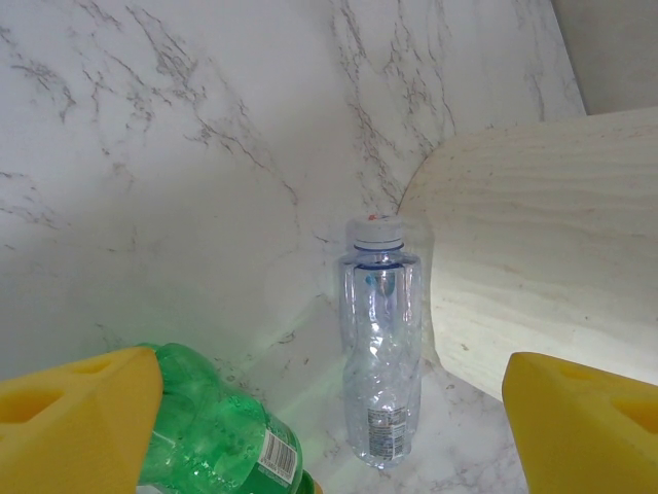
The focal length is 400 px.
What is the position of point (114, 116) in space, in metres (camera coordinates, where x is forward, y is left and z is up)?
(0.188, 0.100, 0.060)

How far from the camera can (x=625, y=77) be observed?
0.492 m

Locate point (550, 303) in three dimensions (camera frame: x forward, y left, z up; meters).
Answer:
(0.216, -0.121, -0.031)

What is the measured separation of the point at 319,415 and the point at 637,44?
20.63 inches

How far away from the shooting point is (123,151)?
193mm

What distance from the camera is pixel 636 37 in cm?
44.5

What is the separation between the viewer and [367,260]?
0.263 m

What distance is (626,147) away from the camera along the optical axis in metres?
0.215

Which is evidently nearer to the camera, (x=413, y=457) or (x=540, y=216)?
(x=540, y=216)

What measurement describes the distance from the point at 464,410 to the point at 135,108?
1.402 ft

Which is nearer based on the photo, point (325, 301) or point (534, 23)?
point (325, 301)

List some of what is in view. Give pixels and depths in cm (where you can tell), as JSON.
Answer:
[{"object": "bin", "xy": [535, 258], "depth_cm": 22.5}, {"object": "clear bottle", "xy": [380, 350]}]

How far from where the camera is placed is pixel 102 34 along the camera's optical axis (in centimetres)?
17.9

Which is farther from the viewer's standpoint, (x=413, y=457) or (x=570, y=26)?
(x=570, y=26)

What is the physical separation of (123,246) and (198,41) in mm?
111

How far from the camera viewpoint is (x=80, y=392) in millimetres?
71

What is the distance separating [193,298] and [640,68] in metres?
0.562

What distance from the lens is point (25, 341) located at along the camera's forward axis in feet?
0.590
